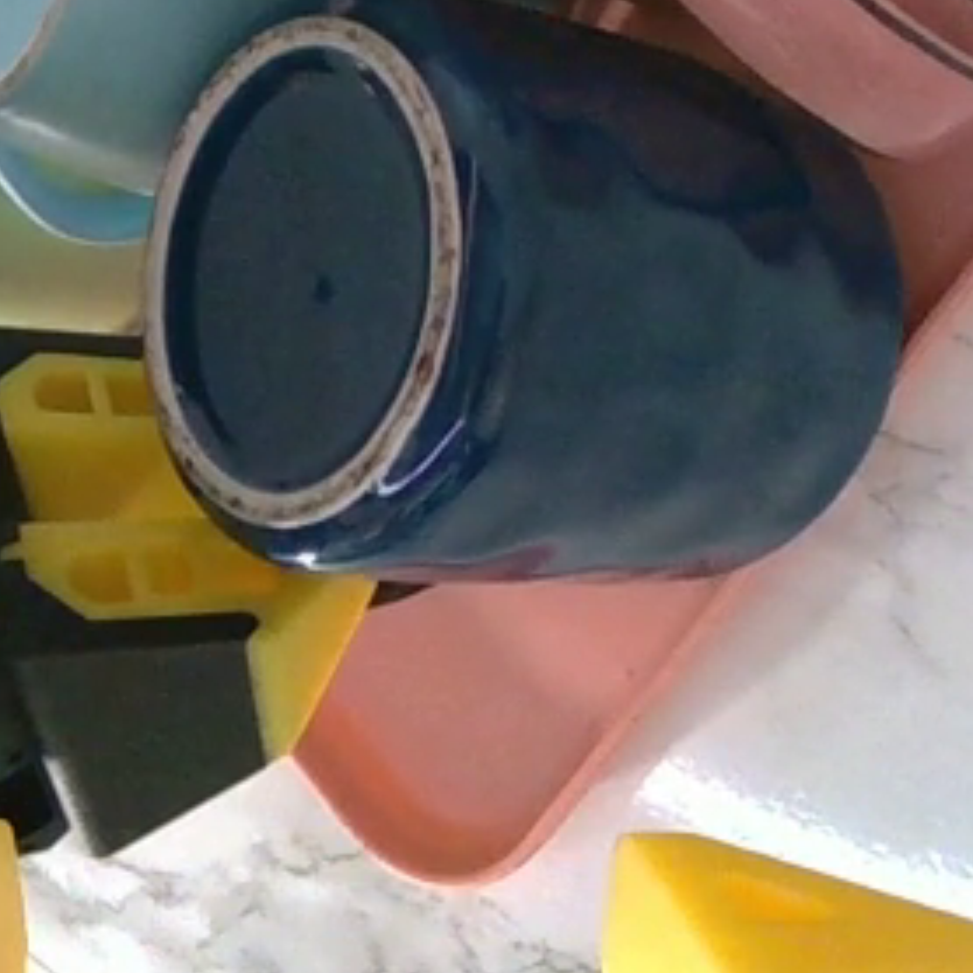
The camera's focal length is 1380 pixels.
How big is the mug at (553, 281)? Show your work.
Physical size ≈ 11.2 cm
Edges: (148, 281), (897, 281)
Apparent size = 897 - 148 = 749 px
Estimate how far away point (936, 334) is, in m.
0.214
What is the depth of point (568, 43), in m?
0.186
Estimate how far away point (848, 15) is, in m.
0.166
